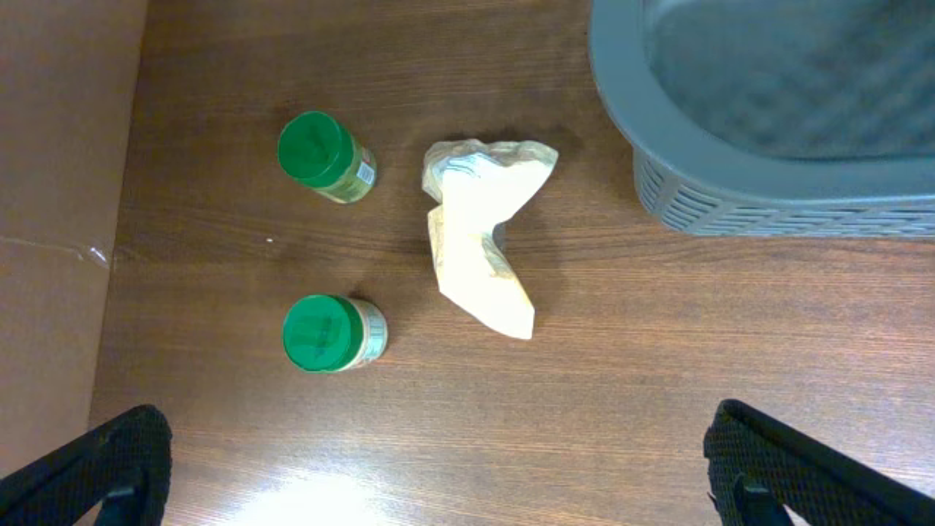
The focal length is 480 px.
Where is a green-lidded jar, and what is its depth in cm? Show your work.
Location: (326, 159)
Edge pixels: (285, 127), (369, 190)
Apparent size = sqrt((369 - 285)^2 + (190 - 127)^2) = 105 px
Physical size: about 9.8 cm
Depth = focal length * physical size / apparent size = 480 * 9.8 / 105 = 44.8 cm
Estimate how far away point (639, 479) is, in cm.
40.2
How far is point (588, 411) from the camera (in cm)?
42.0
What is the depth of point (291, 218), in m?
0.518
